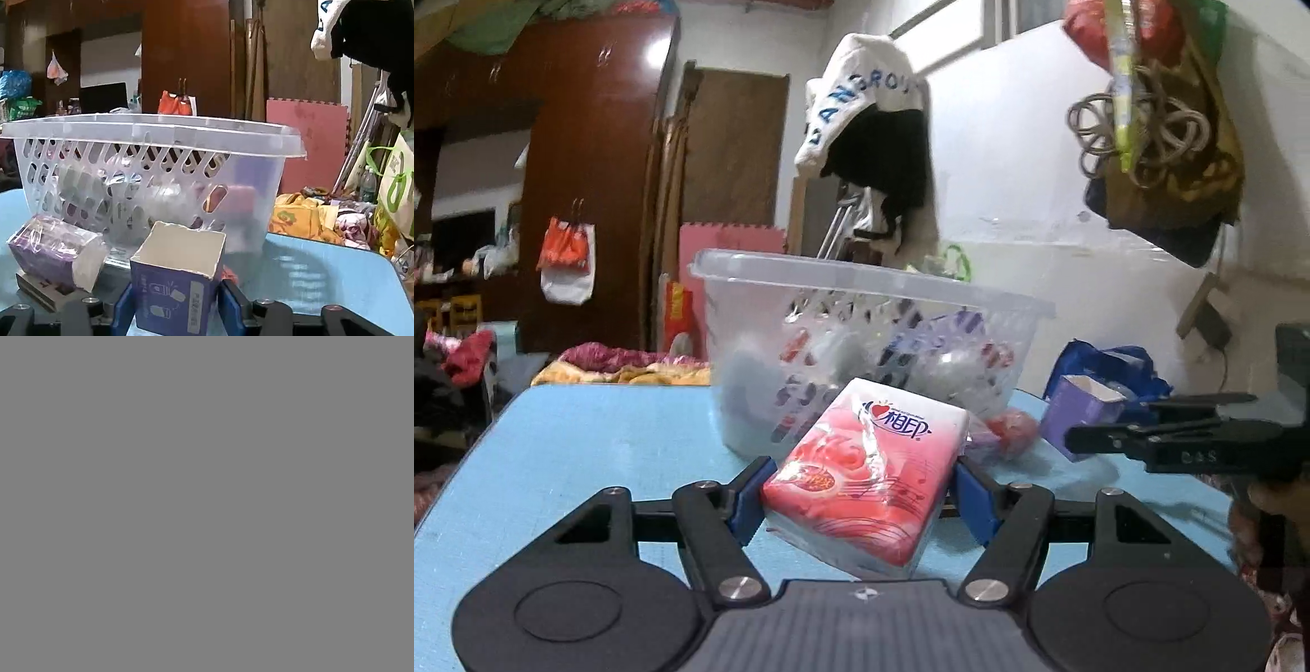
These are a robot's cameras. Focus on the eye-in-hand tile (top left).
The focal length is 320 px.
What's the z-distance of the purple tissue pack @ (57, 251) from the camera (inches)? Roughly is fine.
7 in.
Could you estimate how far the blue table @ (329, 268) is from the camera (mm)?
292 mm.
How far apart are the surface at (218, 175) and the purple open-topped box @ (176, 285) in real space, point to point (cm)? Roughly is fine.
11 cm.
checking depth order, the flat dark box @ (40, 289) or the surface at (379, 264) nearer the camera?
The flat dark box @ (40, 289).
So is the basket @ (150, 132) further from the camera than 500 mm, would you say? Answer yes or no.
No.
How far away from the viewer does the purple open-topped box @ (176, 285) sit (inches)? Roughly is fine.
5 in.
